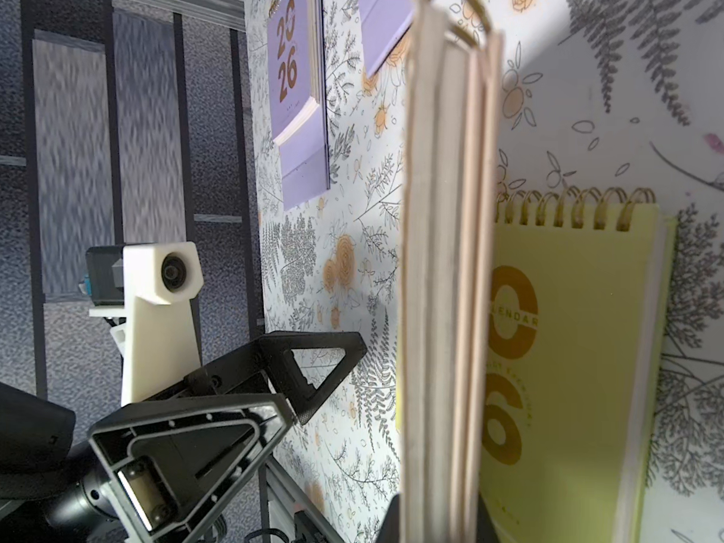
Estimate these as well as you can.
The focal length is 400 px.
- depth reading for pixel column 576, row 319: 0.118m
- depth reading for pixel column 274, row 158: 0.570m
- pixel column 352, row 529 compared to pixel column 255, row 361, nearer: pixel column 255, row 361
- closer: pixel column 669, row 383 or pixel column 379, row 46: pixel column 669, row 383
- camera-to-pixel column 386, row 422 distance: 0.293m
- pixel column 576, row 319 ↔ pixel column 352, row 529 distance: 0.325m
